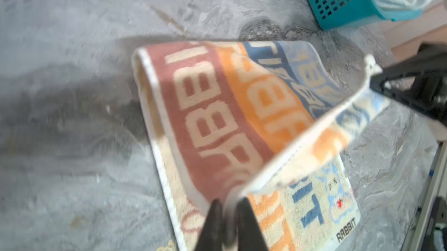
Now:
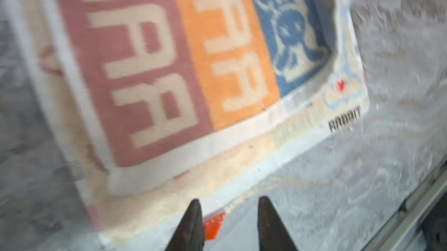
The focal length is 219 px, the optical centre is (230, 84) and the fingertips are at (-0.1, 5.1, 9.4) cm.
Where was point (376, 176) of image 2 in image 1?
[377, 240]
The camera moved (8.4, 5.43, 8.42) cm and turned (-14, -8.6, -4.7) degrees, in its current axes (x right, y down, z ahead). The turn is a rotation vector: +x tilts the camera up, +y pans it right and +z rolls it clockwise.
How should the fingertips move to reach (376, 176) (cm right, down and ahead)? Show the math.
In image 1: (377, 240)
Lens distortion: small, but non-square pixels can throw off triangulation
Depth by eye ≈ 23.4 cm
Right of the camera ≈ 15.7 cm
Down from the camera ≈ 9.2 cm
Offset = (right, down, depth) − fingertips = (15.7, 9.2, 23.4) − (-0.1, 5.1, 9.4) = (15.8, 4.1, 14.0) cm
Between the fingers? no
